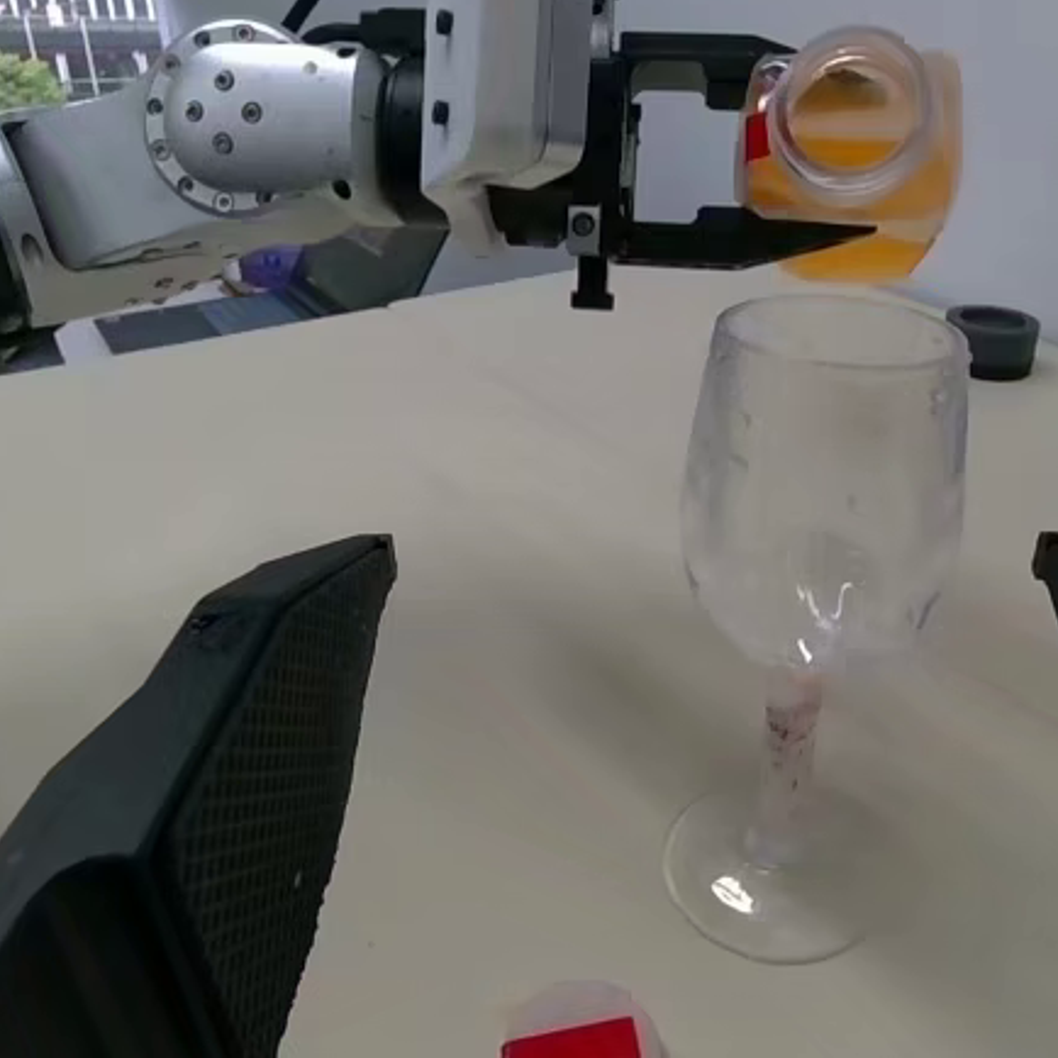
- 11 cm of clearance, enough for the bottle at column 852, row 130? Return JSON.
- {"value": true}
